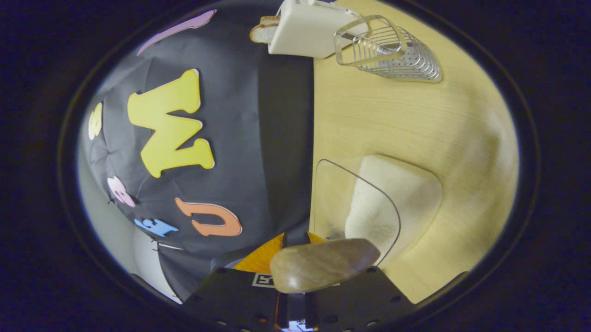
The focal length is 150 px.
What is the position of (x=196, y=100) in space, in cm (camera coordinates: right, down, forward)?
(-25.0, -23.4, 28.6)

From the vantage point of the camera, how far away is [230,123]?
36.9 cm

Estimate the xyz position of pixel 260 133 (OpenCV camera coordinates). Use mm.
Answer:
(-92, -153, 413)

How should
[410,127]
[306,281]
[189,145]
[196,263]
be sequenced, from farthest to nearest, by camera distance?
[196,263] → [189,145] → [410,127] → [306,281]

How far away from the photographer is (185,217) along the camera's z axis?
21.53 inches

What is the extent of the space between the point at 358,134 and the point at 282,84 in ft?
0.848

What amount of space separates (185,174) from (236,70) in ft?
1.307

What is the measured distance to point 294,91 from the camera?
37.7 cm

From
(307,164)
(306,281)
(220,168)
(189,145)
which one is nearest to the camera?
(306,281)

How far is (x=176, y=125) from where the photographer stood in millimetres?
306

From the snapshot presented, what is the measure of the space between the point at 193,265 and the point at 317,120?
119.0cm

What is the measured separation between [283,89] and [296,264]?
44.9cm

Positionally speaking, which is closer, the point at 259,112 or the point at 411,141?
the point at 411,141

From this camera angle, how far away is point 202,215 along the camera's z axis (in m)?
0.554

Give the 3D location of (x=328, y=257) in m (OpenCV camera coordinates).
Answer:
(0.019, 0.046, 0.068)

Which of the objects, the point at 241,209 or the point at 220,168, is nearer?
the point at 220,168

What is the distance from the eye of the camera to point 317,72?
0.362m

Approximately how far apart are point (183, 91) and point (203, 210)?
500mm

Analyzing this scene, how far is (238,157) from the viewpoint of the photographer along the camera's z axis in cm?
44.5

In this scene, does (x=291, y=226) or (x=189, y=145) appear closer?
(x=189, y=145)

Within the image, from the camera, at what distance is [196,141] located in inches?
14.48

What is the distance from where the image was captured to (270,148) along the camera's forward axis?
45.8 centimetres

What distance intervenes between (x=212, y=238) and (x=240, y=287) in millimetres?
779
